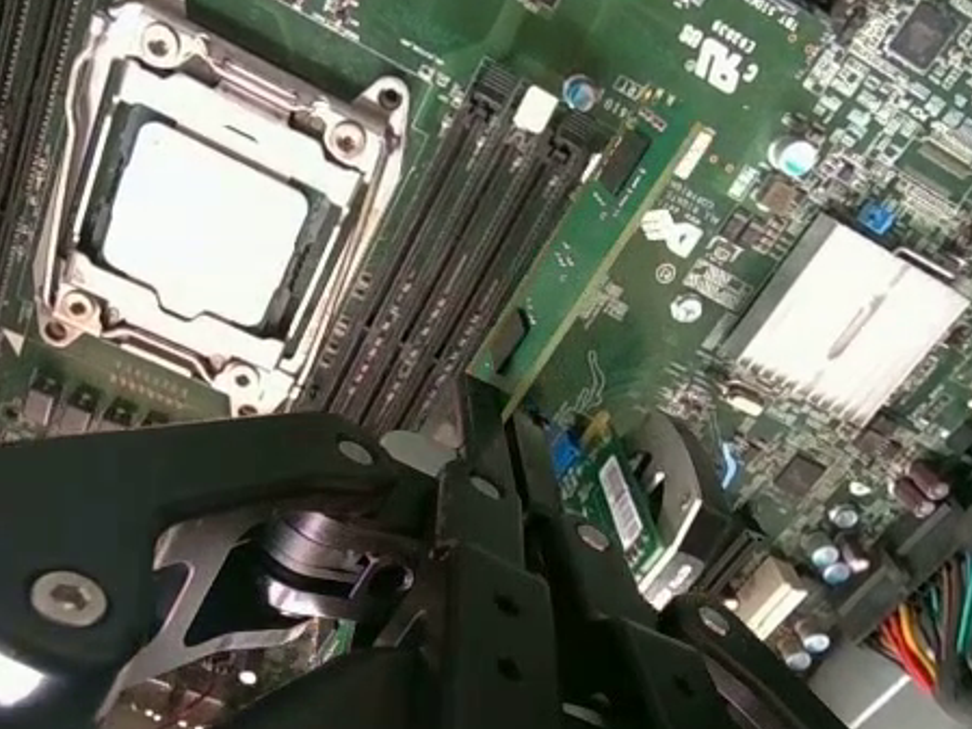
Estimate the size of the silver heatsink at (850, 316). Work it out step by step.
Physical size ≈ 4.3 cm
Endpoints: (793, 395), (896, 256)
Apparent size = √((896 − 793)² + (395 − 256)²) = 173 px
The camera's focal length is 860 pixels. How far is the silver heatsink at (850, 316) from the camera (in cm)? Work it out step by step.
Distance from the camera = focal length × physical size / apparent size = 860 × 4.3 / 173 = 21.4 cm
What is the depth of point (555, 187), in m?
0.21
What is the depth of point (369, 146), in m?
0.20
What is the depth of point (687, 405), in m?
0.24
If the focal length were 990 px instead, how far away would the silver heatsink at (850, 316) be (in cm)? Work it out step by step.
Distance from the camera = focal length × physical size / apparent size = 990 × 4.3 / 173 = 24.6 cm
